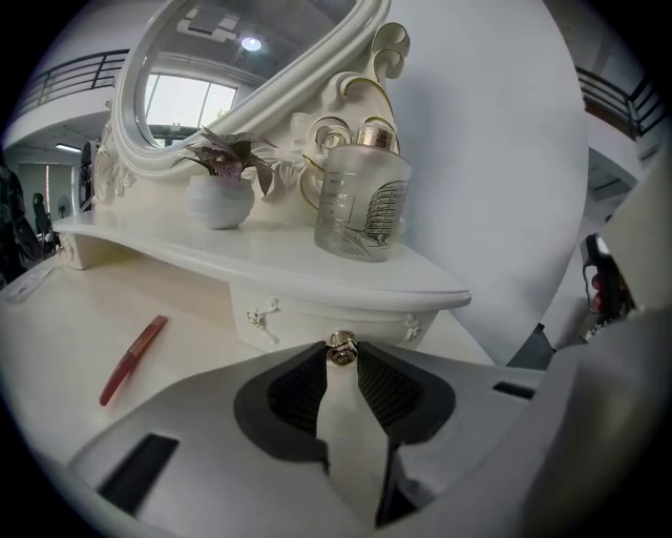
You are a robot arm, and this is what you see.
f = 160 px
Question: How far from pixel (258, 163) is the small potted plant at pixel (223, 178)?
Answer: around 33 millimeters

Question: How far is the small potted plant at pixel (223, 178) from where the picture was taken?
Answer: around 92 millimeters

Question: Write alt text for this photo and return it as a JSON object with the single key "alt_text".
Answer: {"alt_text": "Fisheye view from a gripper at a white vanity table with an ornate mirror, a potted plant, a clear bottle-like container and a slim red object."}

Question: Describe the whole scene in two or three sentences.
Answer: A gripper with black ribbed fingers reaches toward the knob of a small drawer on a white vanity table. Above the drawer, a raised shelf holds a potted plant and a clear container in front of an ornate white mirror, and a slim red object lies on the tabletop to the left. Behind the table is a bright indoor space with an upper level and dark railings.

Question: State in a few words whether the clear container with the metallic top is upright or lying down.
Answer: Standing upright.

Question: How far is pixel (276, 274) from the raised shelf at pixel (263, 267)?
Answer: around 10 millimeters

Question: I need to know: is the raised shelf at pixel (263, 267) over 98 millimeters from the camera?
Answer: no

